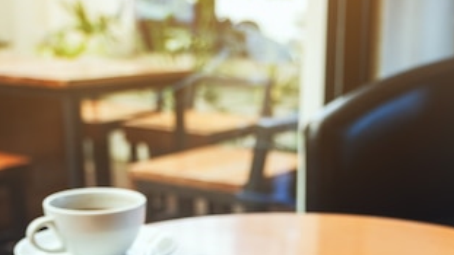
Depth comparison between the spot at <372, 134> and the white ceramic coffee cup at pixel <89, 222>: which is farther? The farther one is the spot at <372, 134>.
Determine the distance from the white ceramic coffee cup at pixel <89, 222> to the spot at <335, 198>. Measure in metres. approx 0.545 metres
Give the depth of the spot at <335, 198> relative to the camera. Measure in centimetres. Roughly 157.5 centimetres.
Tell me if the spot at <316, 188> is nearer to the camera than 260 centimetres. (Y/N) Y
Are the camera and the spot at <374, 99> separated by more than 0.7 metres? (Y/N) Y
